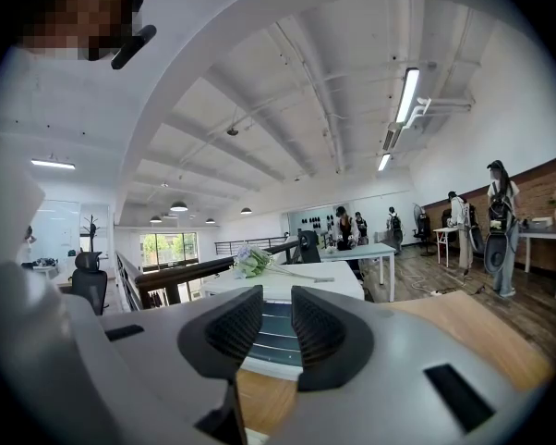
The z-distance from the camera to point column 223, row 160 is 4.30 meters.
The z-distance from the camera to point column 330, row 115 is 2.34 meters.
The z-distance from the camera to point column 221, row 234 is 7.71 meters.
